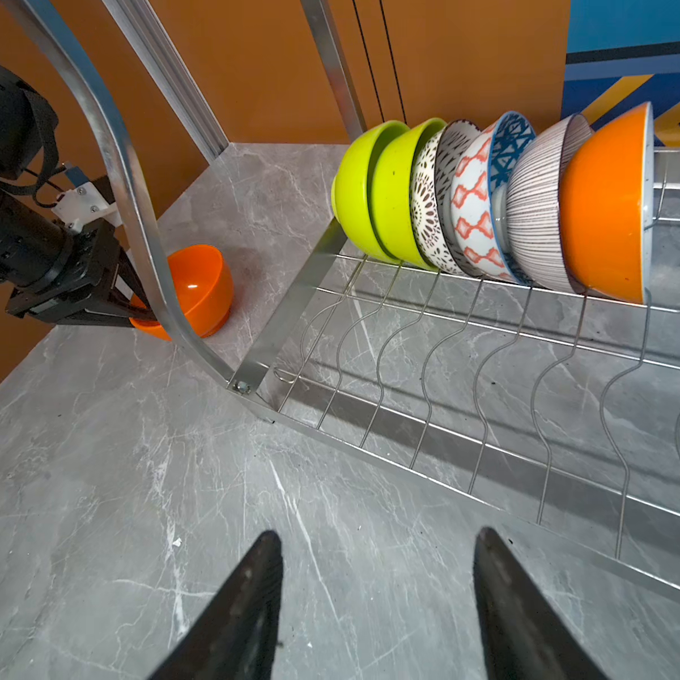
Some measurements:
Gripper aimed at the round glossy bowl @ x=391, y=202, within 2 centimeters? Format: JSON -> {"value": false}
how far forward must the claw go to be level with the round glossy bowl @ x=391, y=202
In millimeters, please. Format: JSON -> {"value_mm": 232}
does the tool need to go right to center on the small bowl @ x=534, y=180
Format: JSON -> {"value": true}
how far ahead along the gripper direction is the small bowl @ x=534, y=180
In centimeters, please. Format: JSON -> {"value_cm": 19}
